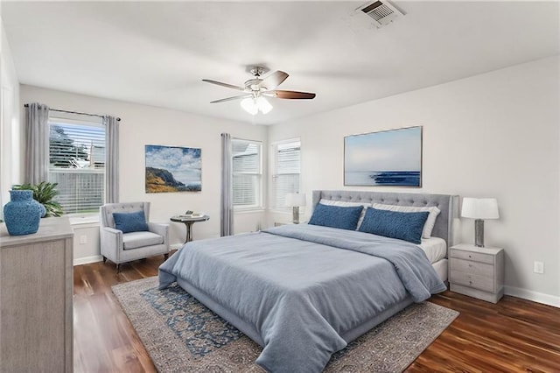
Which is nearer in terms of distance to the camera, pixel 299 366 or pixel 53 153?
pixel 299 366

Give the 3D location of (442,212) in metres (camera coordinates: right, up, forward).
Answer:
(2.08, -0.33, 3.71)

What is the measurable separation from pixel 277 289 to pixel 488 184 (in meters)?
2.96

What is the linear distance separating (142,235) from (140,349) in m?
2.45

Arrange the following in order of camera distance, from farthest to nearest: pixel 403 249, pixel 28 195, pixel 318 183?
pixel 318 183, pixel 403 249, pixel 28 195

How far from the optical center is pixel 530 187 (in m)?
3.14

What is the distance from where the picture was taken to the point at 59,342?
151 centimetres

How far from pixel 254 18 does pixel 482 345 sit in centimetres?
316

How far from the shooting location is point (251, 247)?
10.2 feet

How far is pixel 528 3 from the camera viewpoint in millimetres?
2113

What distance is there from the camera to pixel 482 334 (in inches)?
95.7

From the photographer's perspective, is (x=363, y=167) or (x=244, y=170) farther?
(x=244, y=170)

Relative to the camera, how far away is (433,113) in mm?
3932

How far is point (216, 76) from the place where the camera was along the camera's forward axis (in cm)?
355

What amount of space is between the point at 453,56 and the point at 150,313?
13.1 ft

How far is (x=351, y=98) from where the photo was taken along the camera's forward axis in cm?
452

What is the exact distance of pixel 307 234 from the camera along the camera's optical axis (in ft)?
12.1

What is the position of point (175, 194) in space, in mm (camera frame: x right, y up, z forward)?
(-1954, -155, 5395)

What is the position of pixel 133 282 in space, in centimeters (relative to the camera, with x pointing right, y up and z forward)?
(-184, -121, 363)

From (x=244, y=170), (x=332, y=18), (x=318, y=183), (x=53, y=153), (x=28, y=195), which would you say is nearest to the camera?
(x=28, y=195)

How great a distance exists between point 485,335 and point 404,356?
874 millimetres

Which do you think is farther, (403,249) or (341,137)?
(341,137)

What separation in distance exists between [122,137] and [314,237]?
11.7ft
